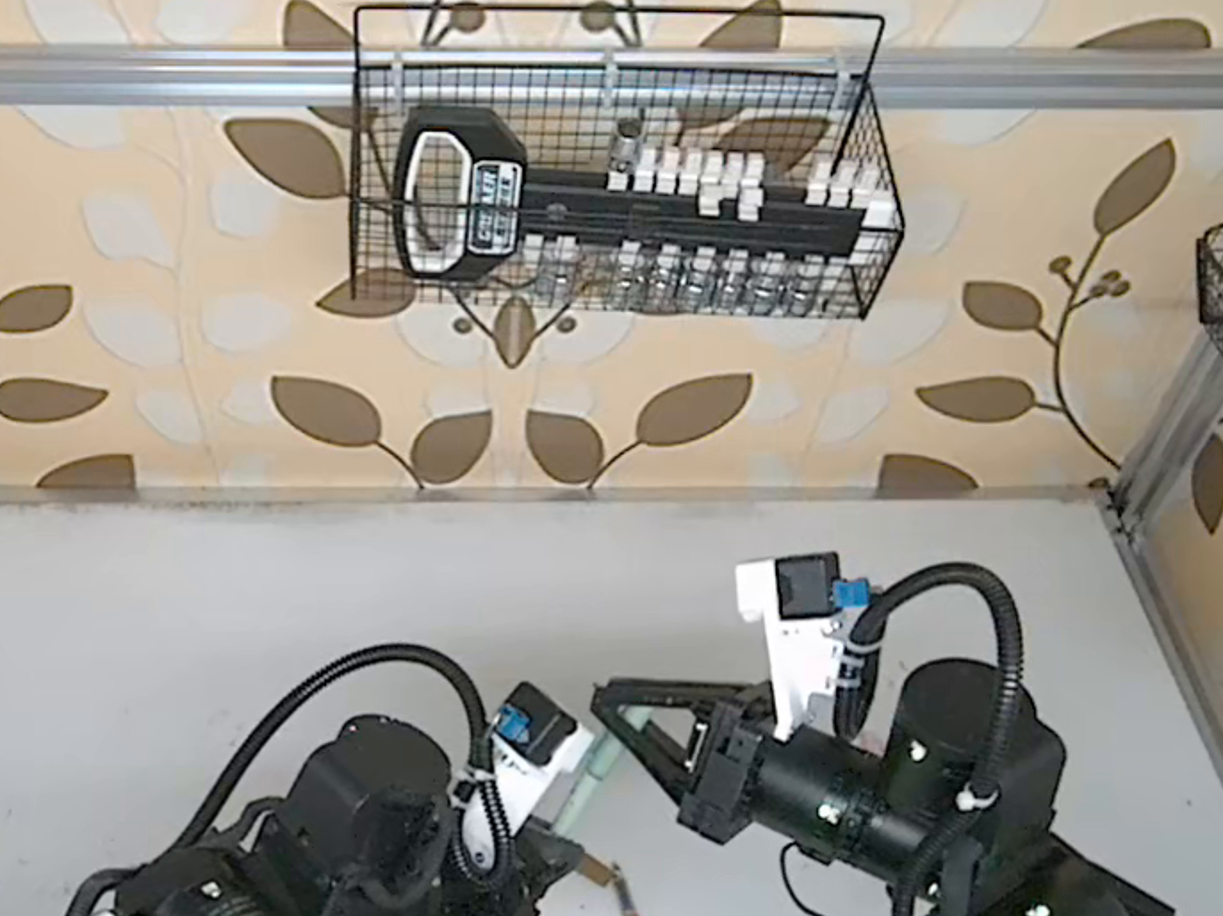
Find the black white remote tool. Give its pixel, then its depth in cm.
(466, 196), 84.4 cm
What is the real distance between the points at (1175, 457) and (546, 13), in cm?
70.9
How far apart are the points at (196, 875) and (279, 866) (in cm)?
3.9
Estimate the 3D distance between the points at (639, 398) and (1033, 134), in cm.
36.6
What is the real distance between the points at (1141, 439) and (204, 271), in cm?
84.9
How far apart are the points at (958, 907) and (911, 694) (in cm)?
9.7
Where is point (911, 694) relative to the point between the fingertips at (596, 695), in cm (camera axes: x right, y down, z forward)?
12.2, -0.8, -14.1
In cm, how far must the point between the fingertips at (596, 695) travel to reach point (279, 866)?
21.6
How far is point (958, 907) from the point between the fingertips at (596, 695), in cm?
21.9
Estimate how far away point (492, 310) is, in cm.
110.7
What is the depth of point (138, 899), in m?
0.564
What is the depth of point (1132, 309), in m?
1.098
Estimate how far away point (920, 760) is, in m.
0.566
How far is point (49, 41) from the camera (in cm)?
93.1
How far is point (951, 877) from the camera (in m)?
0.583
